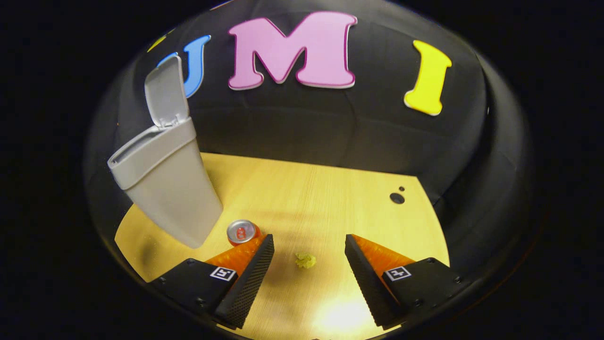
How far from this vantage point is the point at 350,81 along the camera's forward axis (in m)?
0.326

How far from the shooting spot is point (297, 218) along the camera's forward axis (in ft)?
1.251

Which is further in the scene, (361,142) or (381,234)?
(361,142)

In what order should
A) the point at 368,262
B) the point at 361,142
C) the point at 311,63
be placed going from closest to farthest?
the point at 368,262 < the point at 311,63 < the point at 361,142

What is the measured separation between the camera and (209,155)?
614 mm

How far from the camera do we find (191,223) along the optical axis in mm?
242

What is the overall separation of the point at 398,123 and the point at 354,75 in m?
0.229

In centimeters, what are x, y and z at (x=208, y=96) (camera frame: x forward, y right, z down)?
(39.4, -34.5, -32.0)

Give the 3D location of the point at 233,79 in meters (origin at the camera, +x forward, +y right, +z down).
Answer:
(0.343, -0.221, -0.340)

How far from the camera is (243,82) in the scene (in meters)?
0.356

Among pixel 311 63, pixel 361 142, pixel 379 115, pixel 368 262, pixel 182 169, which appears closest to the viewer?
pixel 368 262

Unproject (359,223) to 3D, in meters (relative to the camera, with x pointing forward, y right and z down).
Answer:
(0.372, 0.155, 0.153)

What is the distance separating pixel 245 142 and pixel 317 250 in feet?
1.681

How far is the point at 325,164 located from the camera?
0.611m

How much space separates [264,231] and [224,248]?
0.116m

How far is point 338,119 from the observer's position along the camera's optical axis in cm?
44.1

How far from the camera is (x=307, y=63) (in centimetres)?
29.5

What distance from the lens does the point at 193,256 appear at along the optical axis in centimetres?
24.2

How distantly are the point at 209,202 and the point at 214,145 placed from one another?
421mm

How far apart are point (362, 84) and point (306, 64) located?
16.7cm

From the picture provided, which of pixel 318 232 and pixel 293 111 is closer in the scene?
pixel 318 232

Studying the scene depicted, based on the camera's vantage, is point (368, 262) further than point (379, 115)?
No

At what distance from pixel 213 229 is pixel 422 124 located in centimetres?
74.7
